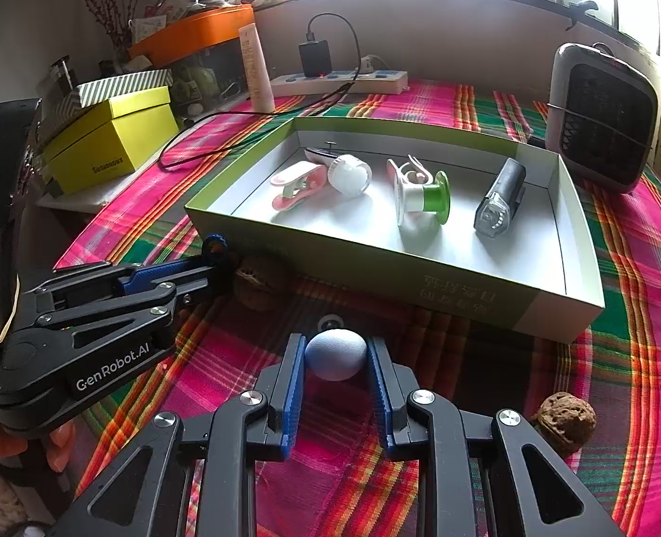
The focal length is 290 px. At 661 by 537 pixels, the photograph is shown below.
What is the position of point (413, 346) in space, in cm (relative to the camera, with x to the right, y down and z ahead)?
(3.9, 3.6, 12.7)

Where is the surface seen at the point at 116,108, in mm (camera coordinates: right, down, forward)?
(-311, -233, 283)

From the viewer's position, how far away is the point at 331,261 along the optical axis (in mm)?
139

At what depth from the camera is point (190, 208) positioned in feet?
0.532

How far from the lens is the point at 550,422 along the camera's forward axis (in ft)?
0.236

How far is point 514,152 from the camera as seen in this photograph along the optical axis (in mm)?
179

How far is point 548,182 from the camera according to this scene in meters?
0.178

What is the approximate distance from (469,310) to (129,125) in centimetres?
48.3

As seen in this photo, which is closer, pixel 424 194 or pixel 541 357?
pixel 541 357

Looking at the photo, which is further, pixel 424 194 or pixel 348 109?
pixel 348 109

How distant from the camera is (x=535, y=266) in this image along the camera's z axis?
141mm

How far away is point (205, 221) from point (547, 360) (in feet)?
0.670

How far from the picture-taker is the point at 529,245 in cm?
15.1

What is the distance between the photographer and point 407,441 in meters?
0.064

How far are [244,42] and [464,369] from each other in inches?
17.67

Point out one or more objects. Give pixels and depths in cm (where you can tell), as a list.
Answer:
- pink clip [298,186]: 19.7 cm
- white round cap [350,175]: 18.7 cm
- bench [640,378]
- shallow cardboard box [452,284]: 11.6 cm

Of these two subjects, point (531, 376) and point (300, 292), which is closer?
point (531, 376)

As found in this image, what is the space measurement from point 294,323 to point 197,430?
0.083 meters
